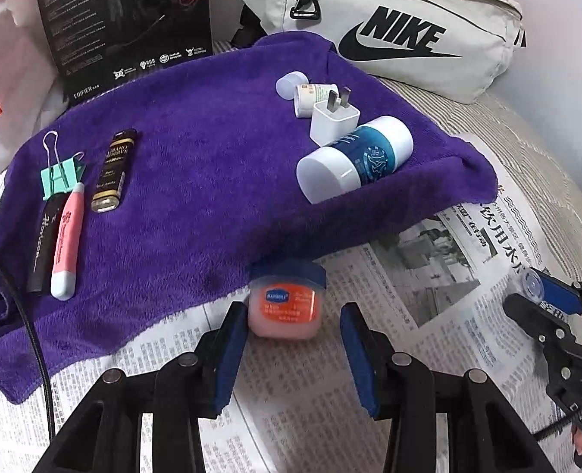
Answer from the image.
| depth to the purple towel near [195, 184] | 6.3 in |
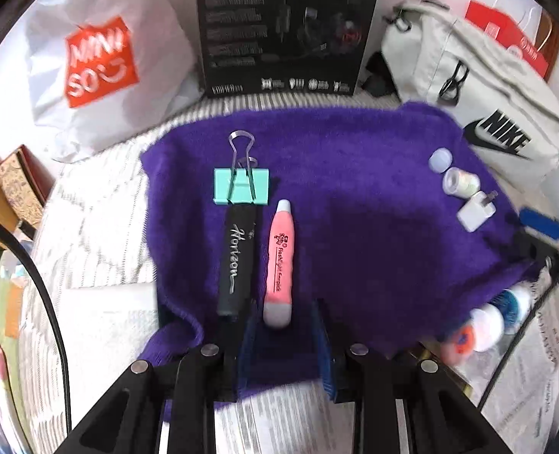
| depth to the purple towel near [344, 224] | 6.8 in |
